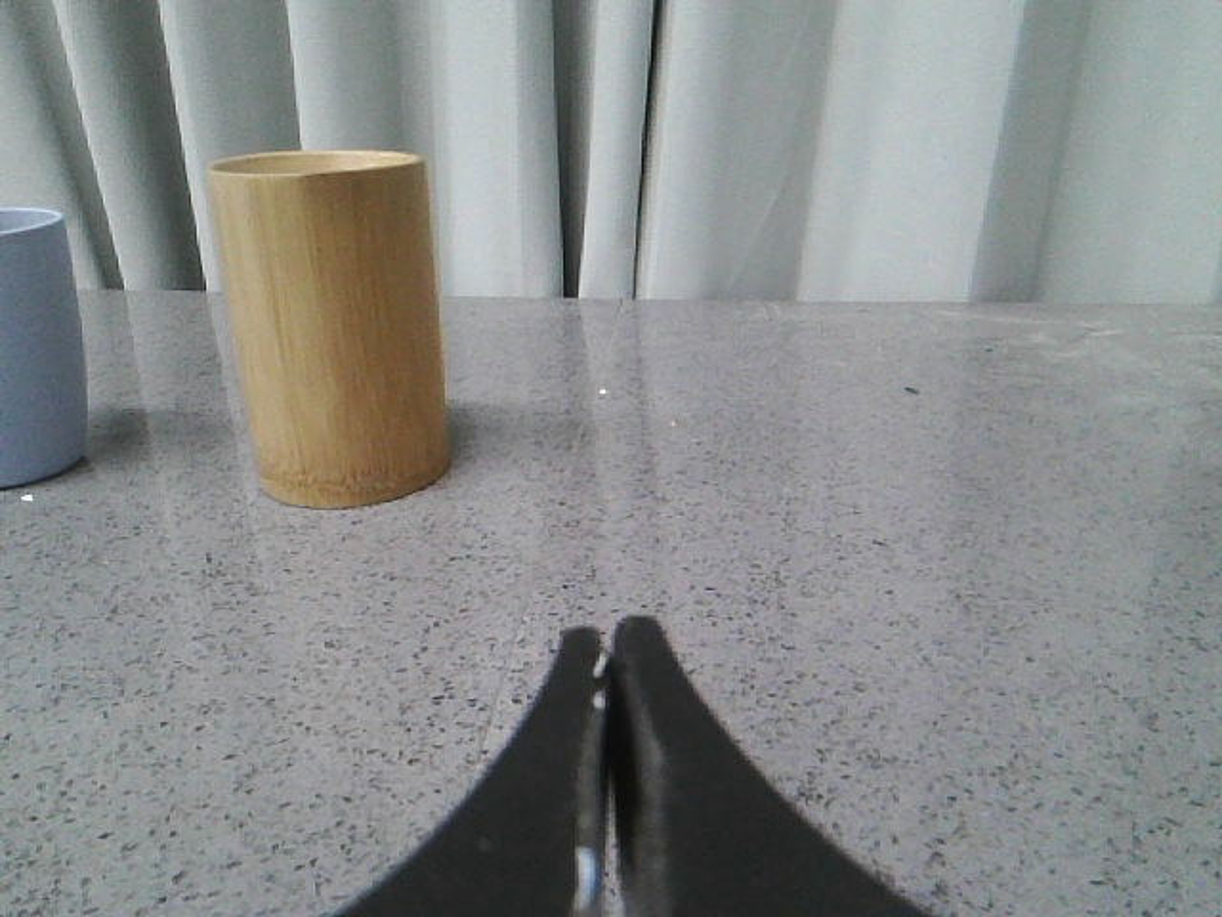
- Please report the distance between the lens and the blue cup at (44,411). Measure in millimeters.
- Roughly 388 mm.
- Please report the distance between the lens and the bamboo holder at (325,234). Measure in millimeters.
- Roughly 328 mm.
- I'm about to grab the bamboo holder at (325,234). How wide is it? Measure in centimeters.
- My estimate is 7.6 cm.
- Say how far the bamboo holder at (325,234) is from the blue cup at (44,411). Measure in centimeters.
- Roughly 15.6 cm in a straight line.
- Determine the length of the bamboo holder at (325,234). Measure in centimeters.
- Probably 14.7 cm.
